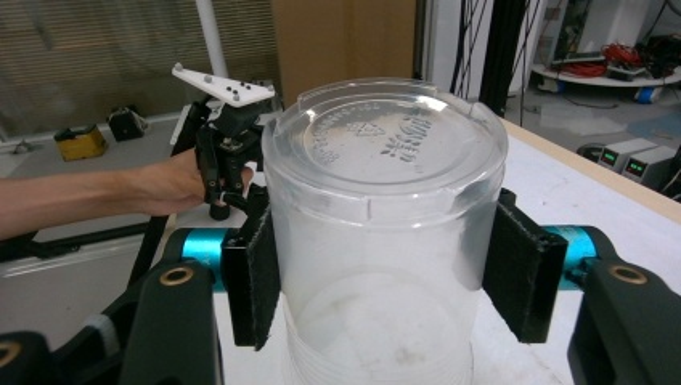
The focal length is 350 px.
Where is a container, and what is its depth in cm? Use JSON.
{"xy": [384, 151], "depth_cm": 7.7}
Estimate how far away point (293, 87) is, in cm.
186.5
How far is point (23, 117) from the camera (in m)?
1.831
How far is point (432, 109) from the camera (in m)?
0.089
